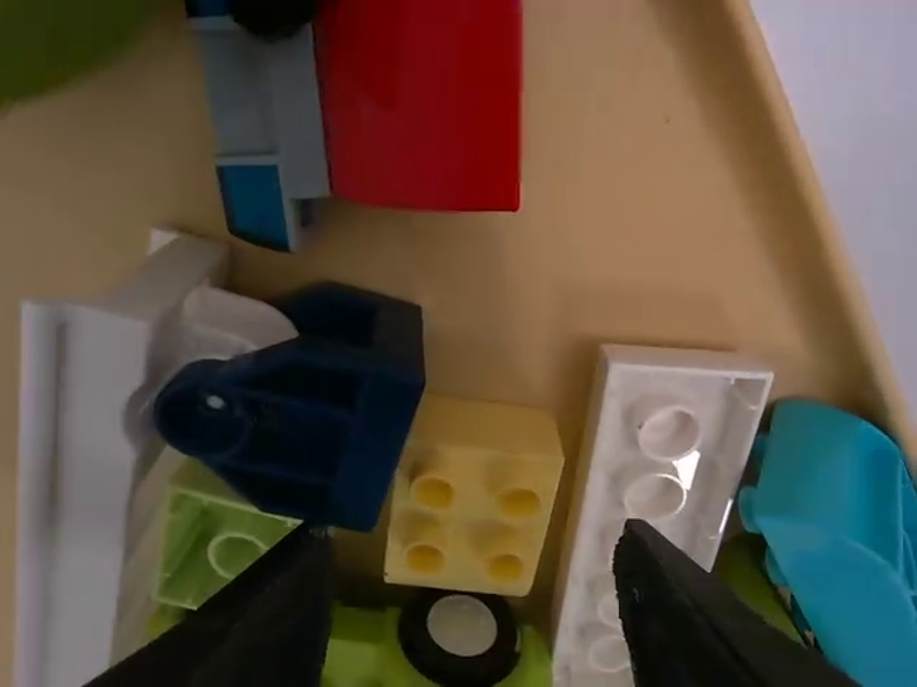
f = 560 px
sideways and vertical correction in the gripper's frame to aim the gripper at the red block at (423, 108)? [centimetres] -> Left: 0.7 centimetres; up: 6.9 centimetres
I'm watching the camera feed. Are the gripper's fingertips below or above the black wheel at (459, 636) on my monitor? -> Above
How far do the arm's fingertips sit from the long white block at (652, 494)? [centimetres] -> About 4.9 centimetres
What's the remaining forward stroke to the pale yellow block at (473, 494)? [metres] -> About 0.017 metres
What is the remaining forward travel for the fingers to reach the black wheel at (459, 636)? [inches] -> About 0.7 inches
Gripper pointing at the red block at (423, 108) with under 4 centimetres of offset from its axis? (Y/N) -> N
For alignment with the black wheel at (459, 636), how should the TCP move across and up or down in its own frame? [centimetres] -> Left: 0.3 centimetres; down: 4.6 centimetres
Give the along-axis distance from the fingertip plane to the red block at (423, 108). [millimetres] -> About 14 millimetres
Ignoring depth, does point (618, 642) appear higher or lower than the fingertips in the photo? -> Lower
